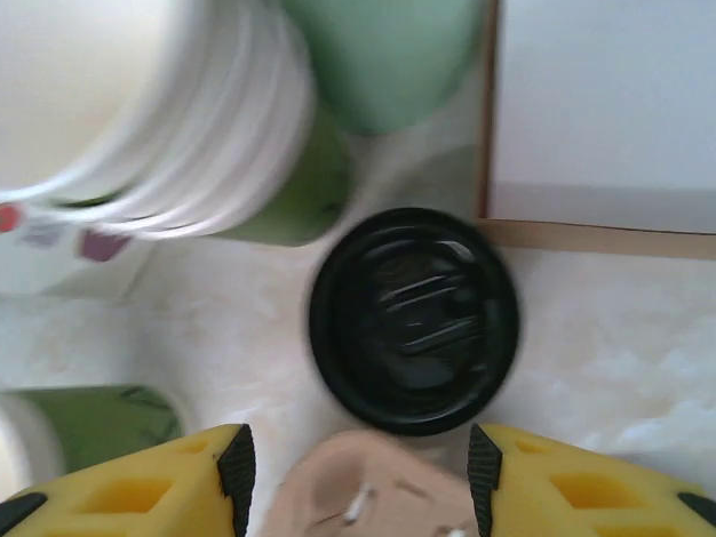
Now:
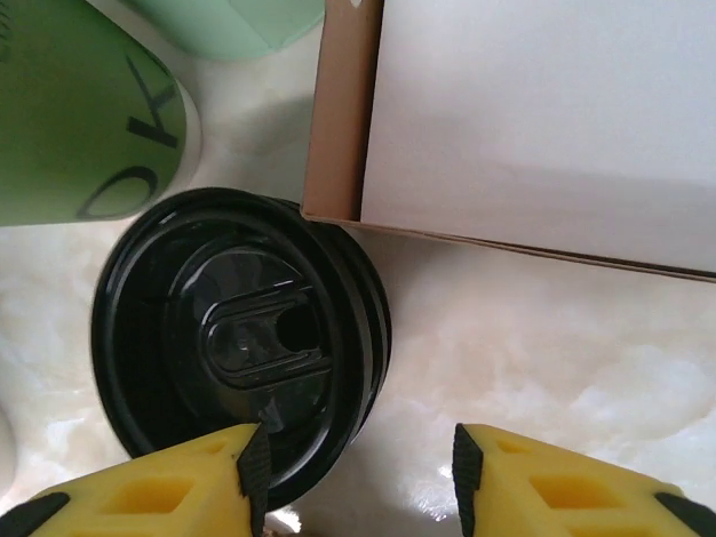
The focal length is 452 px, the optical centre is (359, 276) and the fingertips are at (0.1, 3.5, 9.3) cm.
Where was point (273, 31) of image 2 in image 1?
[411, 112]
